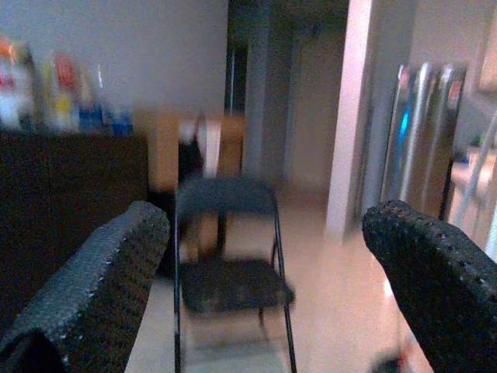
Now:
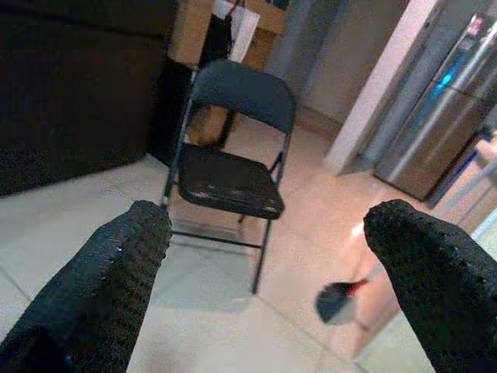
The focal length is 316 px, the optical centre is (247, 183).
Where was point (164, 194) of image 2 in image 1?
[173, 321]
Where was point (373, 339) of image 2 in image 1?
out of view
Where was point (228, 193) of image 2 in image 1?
[236, 299]
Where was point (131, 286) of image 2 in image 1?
on the gripper
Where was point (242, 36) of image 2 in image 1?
[211, 150]
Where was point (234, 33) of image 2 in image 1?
[203, 149]
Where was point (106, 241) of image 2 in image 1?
on the gripper
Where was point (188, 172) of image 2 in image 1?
[191, 290]
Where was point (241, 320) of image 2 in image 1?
out of view
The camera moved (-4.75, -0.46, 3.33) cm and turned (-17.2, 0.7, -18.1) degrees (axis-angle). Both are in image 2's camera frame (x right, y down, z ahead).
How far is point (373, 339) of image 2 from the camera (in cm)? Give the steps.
Same point in image 1: out of view, so can't triangulate
Depth ≈ 96.5 cm
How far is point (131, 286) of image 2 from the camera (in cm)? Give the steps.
Same point in image 1: it moves with the camera, so can't triangulate
Depth ≈ 7.4 cm
